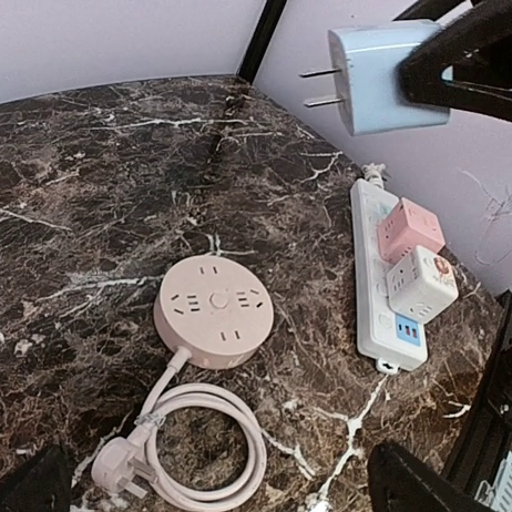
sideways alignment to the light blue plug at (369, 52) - 0.050m to the right.
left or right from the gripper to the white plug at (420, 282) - Right.
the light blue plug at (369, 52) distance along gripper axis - 0.067m.
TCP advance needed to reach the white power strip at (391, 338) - 0.231m.
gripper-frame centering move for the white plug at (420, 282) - 0.197m to the right, 0.063m down.
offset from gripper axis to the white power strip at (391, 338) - 0.173m to the right, 0.121m down.
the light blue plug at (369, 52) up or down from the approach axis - Up.
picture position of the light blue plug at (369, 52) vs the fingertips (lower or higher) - Higher.
